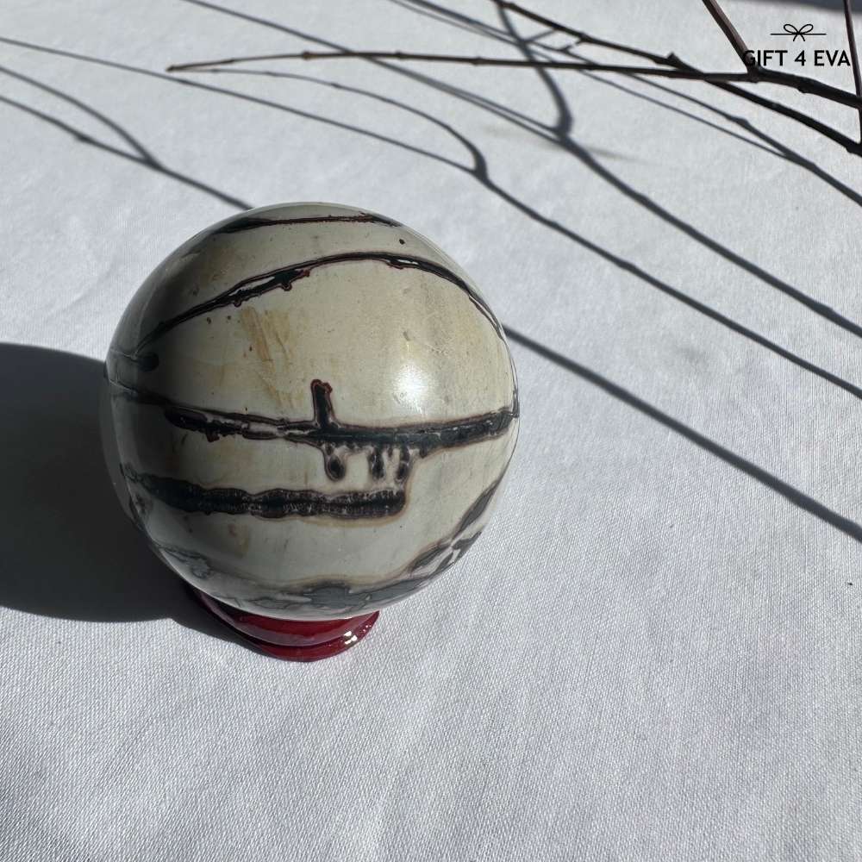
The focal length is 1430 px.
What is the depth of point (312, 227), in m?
0.214
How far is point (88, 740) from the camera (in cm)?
23.5
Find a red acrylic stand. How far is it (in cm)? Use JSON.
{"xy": [290, 631], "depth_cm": 24.4}
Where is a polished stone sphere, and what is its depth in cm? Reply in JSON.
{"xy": [309, 410], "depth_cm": 20.1}
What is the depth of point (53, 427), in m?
0.277
